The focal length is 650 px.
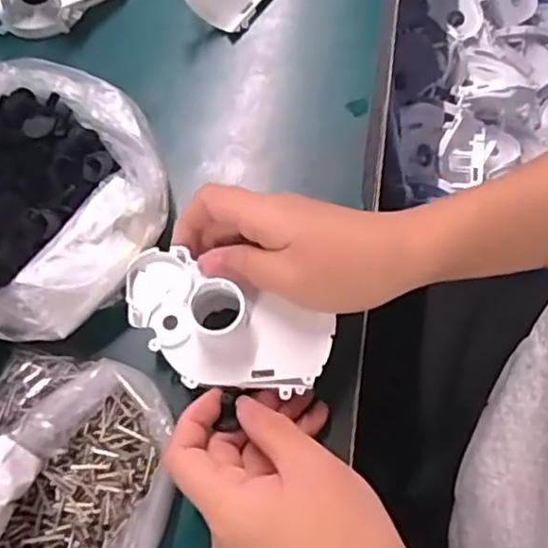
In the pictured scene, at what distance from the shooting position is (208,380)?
326 millimetres

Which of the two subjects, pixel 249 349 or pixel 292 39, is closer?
pixel 249 349

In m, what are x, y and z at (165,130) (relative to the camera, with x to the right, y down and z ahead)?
(-0.071, -0.095, 0.424)

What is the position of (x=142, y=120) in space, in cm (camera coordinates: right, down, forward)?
(-8.2, -9.6, 40.2)

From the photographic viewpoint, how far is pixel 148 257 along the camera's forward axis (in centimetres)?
33.9

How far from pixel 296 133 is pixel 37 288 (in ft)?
0.599

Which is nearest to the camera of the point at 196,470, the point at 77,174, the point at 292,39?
the point at 196,470

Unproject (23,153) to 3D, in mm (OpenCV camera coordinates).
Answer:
(-154, -75, 399)

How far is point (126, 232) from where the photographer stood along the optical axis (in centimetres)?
35.5

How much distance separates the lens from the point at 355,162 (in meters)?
0.398

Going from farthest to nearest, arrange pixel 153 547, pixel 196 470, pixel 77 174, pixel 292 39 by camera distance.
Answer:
pixel 292 39
pixel 77 174
pixel 153 547
pixel 196 470

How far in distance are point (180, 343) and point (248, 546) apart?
0.327 ft

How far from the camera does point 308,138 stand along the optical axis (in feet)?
1.353

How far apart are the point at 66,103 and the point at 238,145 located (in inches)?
4.36

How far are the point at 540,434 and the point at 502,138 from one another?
1.492 ft

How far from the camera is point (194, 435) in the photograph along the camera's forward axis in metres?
0.308

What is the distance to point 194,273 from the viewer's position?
340 mm

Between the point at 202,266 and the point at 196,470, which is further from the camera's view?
the point at 202,266

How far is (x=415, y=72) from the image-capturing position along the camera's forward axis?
0.686 meters

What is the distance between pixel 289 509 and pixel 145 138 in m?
0.230

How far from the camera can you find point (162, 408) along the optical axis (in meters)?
0.343

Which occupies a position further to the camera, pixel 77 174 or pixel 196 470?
pixel 77 174

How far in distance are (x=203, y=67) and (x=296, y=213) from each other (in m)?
0.182
